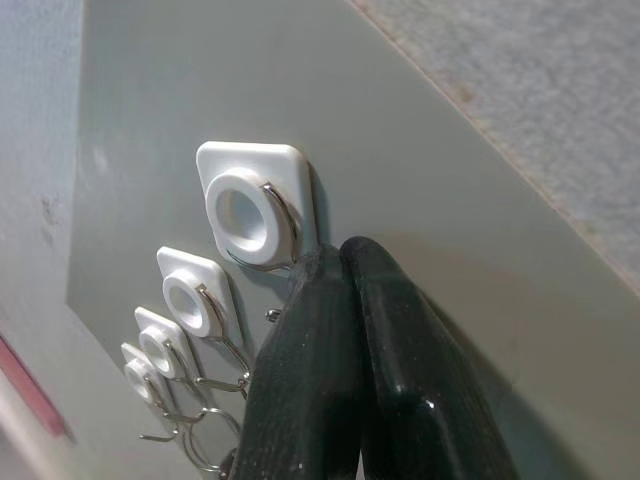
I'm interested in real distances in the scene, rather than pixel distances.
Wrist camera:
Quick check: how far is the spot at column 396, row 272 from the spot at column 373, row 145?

3.0 cm

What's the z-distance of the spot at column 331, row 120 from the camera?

9.4 cm

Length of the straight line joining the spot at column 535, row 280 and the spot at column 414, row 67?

5.0 cm

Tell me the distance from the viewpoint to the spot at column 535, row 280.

8.3 cm

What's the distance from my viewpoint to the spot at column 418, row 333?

6.3 cm

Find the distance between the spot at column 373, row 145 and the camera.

9.1 cm

